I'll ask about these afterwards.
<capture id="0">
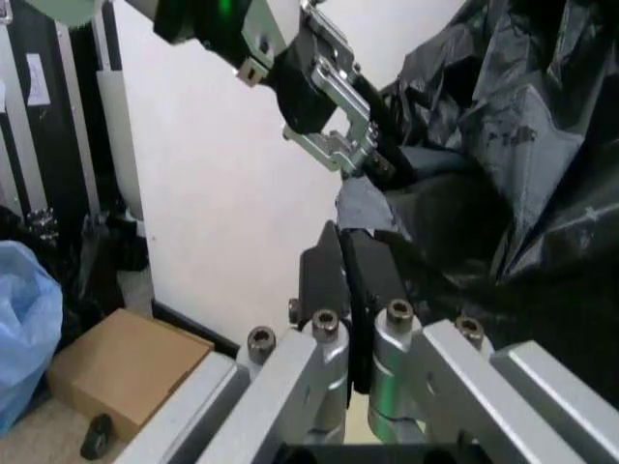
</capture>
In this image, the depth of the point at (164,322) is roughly 30.0 inches.
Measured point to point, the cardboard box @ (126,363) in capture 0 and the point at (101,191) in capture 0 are 27.6 inches apart.
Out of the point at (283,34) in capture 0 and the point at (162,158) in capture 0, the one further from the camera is the point at (162,158) in capture 0.
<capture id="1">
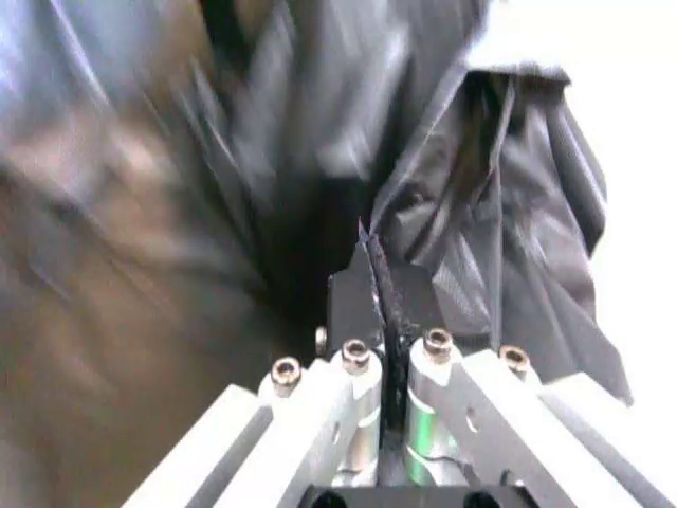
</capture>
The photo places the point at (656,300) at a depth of 10.5 inches.
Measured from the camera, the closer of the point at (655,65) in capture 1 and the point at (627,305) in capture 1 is the point at (655,65) in capture 1.
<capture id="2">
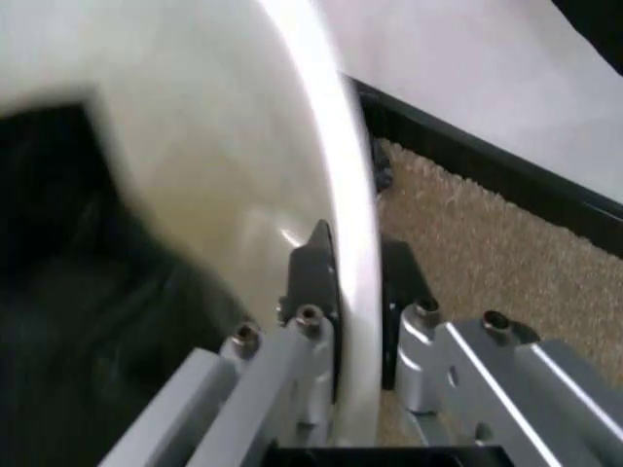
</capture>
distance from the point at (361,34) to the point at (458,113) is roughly 4.2 inches
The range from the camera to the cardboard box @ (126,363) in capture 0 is 25.7 inches.
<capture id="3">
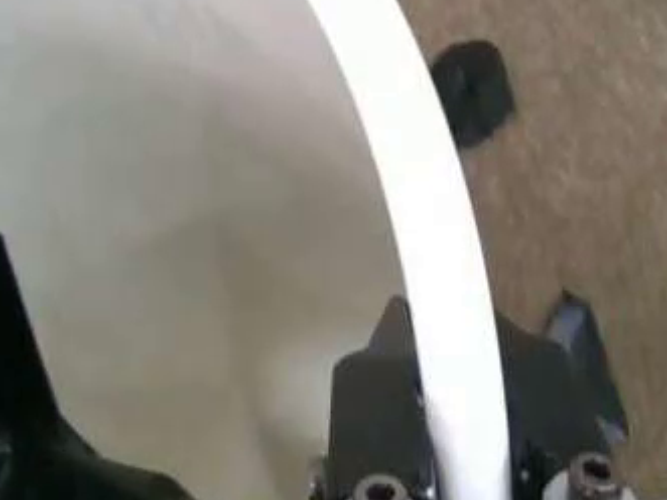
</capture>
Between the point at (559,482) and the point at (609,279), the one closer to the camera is the point at (559,482).
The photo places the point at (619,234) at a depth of 14.7 inches.
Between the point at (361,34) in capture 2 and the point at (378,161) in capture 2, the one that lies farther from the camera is the point at (378,161) in capture 2.
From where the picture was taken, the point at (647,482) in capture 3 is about 12.9 inches away.
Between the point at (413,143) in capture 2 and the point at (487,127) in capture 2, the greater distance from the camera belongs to the point at (413,143) in capture 2.
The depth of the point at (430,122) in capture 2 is 12.5 inches.
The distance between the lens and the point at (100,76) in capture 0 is 40.8 inches.
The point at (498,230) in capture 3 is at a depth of 15.8 inches.
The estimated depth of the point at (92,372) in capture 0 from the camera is 25.1 inches.
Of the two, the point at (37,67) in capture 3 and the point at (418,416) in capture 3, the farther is the point at (37,67) in capture 3.
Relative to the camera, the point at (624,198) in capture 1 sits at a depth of 9.8 inches.
